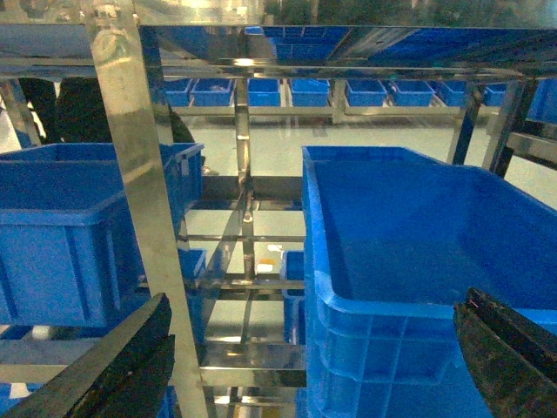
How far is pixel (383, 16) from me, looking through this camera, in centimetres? approx. 24.1cm
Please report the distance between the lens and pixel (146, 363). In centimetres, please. approx. 8.5cm
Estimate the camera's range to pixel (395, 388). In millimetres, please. approx. 296mm
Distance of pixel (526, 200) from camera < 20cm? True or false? false
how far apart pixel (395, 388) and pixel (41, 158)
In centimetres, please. approx. 109.3cm
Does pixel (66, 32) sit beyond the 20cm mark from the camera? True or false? true
